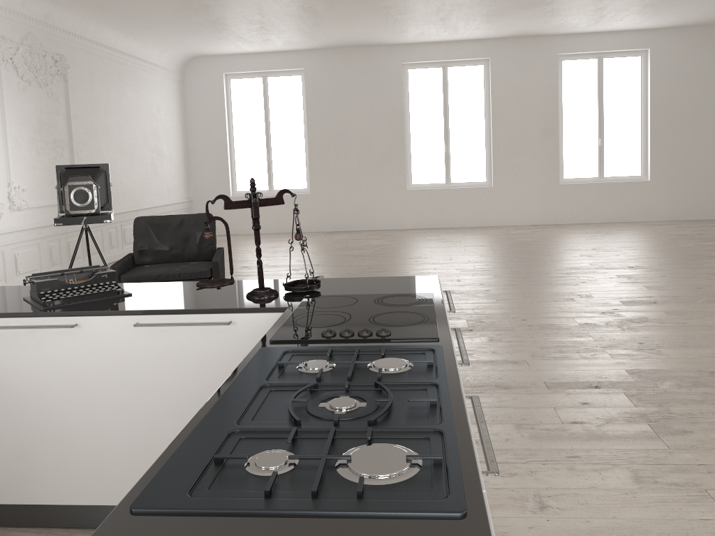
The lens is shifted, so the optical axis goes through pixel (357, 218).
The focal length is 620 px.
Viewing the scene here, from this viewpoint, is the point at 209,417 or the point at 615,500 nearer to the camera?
the point at 209,417

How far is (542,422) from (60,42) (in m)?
8.22

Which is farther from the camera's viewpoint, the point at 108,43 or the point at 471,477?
the point at 108,43

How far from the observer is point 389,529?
34.7 inches

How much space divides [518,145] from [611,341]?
8.51 meters

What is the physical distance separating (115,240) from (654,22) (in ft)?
34.3

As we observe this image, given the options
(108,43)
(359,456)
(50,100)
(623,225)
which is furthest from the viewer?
(623,225)

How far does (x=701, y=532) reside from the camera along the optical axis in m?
2.28

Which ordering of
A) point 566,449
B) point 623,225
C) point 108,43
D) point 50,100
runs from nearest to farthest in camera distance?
point 566,449, point 50,100, point 108,43, point 623,225

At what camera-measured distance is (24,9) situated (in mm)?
7795

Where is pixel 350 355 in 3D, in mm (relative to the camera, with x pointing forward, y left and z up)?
(1688, 20, -375)

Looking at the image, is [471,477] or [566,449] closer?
[471,477]

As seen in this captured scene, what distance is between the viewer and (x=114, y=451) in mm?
2423

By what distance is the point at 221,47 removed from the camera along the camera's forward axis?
12256 millimetres

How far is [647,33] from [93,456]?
12800 millimetres

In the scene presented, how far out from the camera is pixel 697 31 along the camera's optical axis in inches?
479

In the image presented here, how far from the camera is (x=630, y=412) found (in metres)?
3.36

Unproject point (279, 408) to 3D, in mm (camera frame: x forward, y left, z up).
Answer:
(1337, 169, -412)

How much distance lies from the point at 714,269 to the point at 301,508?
7648mm

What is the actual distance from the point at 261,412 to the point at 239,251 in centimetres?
941

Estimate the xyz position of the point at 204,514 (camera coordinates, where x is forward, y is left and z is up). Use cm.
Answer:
(94, 23, -45)

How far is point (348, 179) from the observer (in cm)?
1306

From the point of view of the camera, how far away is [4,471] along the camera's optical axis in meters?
2.47
